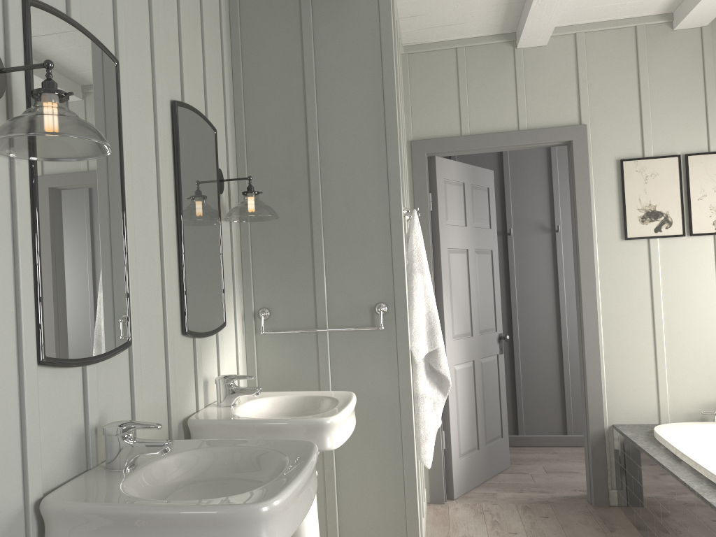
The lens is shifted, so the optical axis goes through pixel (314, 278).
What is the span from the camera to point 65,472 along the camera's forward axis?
147cm

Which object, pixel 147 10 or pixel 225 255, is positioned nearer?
pixel 147 10

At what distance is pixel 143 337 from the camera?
1896 mm

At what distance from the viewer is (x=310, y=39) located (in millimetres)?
2840

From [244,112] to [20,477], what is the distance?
6.64ft

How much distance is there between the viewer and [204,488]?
162 cm

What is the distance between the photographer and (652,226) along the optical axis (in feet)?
11.5

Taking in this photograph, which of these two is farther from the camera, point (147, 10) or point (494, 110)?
point (494, 110)

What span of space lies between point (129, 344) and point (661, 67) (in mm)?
3347

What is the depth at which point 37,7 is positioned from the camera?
143 centimetres

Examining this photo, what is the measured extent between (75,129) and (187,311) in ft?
3.57

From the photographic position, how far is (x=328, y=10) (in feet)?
9.31

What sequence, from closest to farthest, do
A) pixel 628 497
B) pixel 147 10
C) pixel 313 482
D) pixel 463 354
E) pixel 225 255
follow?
pixel 313 482
pixel 147 10
pixel 225 255
pixel 628 497
pixel 463 354

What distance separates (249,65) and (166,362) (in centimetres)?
156

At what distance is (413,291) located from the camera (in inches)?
111

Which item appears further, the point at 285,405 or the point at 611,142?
the point at 611,142

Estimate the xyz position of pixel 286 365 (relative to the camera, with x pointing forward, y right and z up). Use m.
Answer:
(2.86, -0.13, -0.40)

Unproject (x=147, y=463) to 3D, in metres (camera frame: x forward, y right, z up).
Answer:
(1.61, -0.44, -0.48)

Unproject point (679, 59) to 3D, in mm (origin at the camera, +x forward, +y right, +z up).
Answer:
(3491, 2060, 1238)

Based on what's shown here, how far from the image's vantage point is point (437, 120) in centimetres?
375

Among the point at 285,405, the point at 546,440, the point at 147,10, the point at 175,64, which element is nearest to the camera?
the point at 147,10

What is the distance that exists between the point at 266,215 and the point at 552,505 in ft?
8.07

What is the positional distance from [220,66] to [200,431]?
1.60 meters
